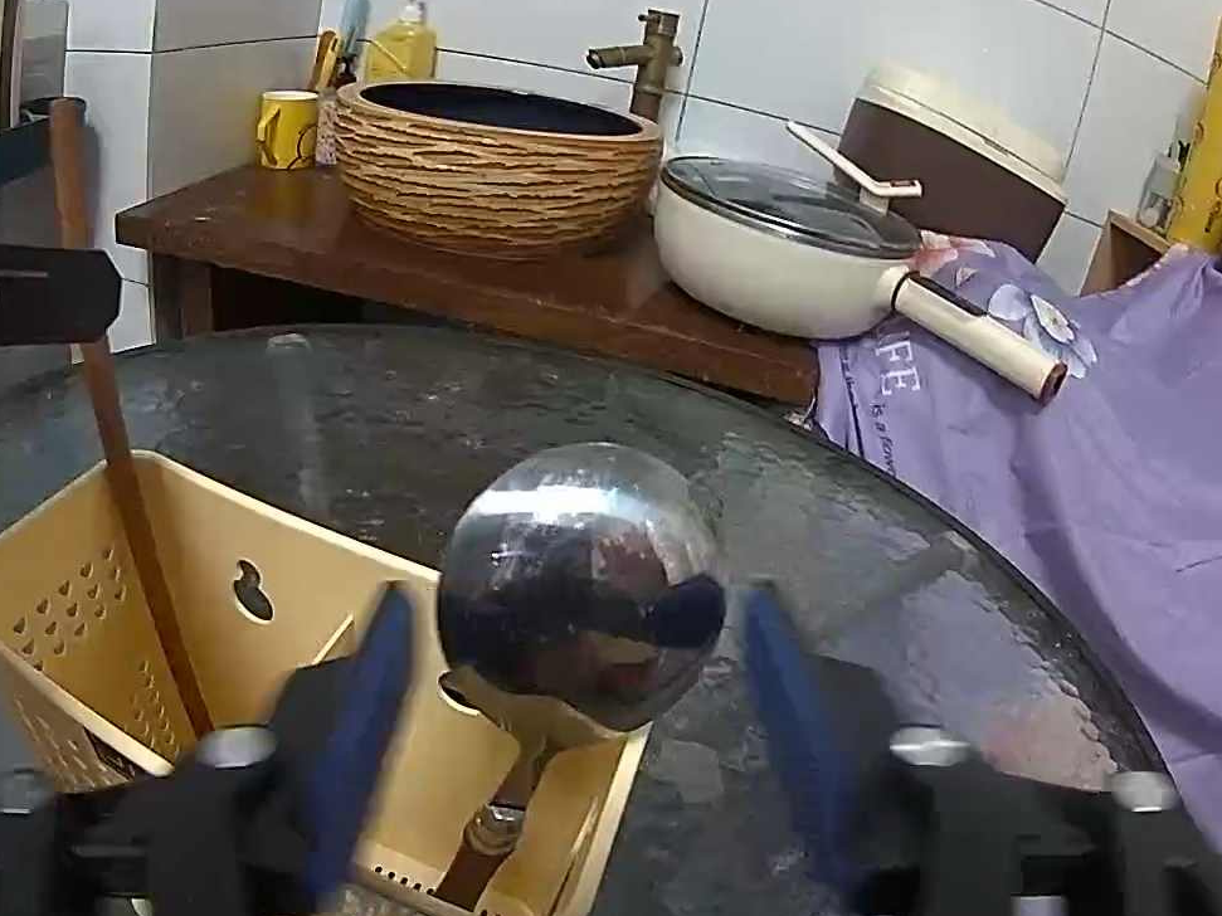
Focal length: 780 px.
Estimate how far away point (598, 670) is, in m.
0.11
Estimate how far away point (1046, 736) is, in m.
0.33
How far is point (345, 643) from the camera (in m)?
0.18
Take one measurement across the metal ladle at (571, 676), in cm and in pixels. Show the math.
Actual size ≈ 4.0 cm
Opposite edges: (445, 676), (696, 677)
Size in the image = √((696 − 445)² + (677 − 676)²) = 251 px
